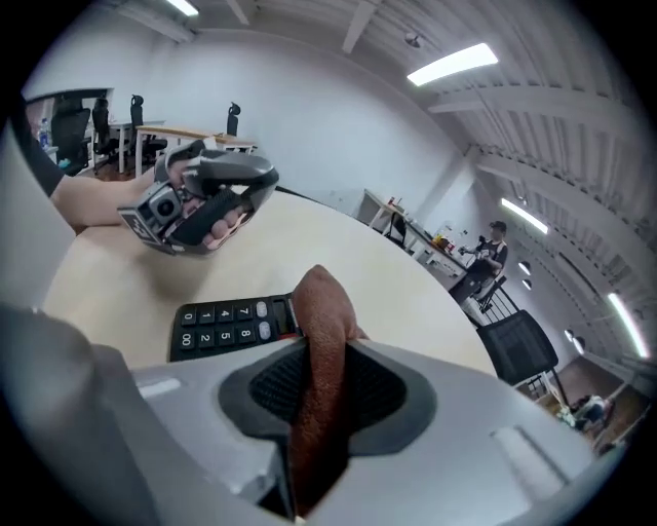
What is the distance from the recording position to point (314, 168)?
2.672m

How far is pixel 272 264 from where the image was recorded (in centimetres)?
22.8

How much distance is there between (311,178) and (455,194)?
3.191 m

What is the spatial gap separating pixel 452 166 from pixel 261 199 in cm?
431.0

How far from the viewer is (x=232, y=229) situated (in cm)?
15.2

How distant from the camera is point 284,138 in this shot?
226.2 centimetres

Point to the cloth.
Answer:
[321,307]

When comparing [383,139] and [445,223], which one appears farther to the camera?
[445,223]

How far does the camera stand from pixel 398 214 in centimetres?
174.3

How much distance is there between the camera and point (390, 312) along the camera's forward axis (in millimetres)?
278

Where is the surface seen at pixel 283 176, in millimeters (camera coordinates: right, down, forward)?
(-897, -1694, 2710)

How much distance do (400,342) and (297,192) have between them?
321.7cm

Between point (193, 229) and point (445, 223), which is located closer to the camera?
point (193, 229)

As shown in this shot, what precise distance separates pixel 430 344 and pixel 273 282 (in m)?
0.321

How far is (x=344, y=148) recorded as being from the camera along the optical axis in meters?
2.454

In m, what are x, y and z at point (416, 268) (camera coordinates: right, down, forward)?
(0.320, 0.020, 0.530)

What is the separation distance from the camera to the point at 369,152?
251.1cm

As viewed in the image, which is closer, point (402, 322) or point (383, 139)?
point (402, 322)
